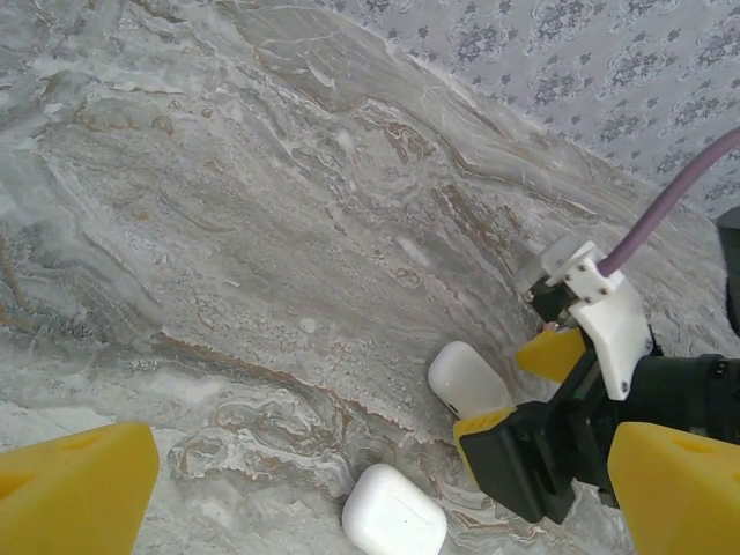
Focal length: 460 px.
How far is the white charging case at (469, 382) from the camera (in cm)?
33.1
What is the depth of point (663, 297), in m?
0.518
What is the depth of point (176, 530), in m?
0.211
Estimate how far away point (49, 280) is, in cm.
23.0
